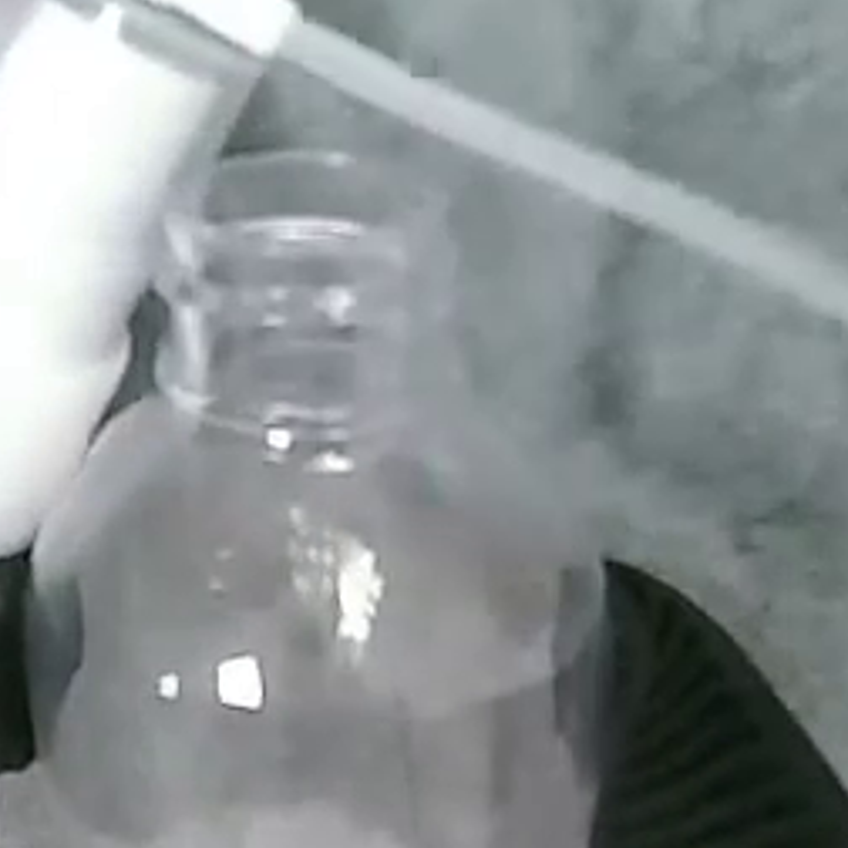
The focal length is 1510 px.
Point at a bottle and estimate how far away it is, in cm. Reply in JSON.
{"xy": [314, 634], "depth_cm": 11.1}
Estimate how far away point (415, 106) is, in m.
0.127
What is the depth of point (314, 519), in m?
0.114
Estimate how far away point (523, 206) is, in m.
0.131
